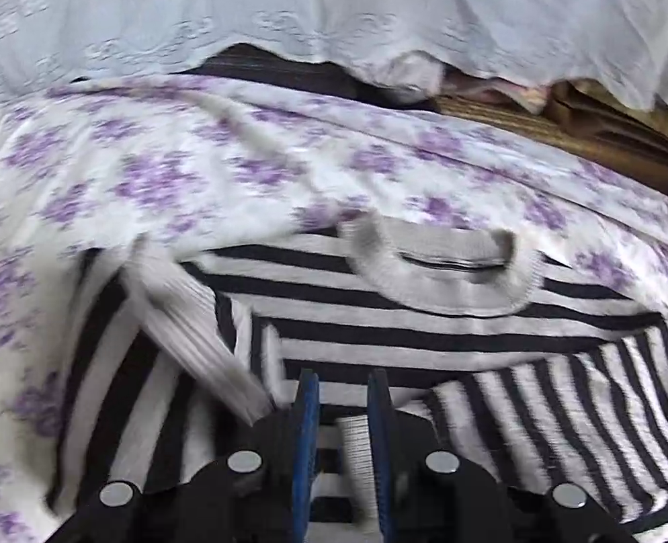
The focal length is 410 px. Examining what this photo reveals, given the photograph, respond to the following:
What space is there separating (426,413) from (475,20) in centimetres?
43.0

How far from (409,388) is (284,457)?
16.8cm

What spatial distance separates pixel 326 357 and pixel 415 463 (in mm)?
163

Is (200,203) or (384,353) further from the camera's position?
(200,203)

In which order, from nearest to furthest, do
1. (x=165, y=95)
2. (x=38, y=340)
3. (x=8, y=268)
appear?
(x=38, y=340), (x=8, y=268), (x=165, y=95)

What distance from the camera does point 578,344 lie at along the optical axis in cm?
26.1

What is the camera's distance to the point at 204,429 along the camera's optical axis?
181 mm

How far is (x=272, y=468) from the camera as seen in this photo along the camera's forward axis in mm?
74

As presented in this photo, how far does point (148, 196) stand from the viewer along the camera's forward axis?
0.998ft

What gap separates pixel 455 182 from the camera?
13.51 inches

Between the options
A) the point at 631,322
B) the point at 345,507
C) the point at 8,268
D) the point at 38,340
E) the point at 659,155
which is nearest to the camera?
the point at 345,507

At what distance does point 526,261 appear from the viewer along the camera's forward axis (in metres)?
0.304

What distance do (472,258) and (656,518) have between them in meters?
0.242

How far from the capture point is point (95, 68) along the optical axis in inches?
17.12

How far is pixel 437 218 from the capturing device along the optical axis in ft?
1.072

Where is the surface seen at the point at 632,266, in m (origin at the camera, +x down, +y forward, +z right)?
(-0.007, 0.312, 0.278)

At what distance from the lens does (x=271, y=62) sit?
46.7cm

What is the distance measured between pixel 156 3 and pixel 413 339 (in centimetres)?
48.0

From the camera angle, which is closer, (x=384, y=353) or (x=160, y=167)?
(x=384, y=353)

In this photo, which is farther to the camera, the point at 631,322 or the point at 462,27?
the point at 462,27

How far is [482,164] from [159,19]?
418 mm

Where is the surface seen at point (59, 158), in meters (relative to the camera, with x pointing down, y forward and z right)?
(-0.106, 0.312, -0.255)

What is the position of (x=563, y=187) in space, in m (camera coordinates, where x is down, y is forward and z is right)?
(-0.080, 0.339, 0.214)
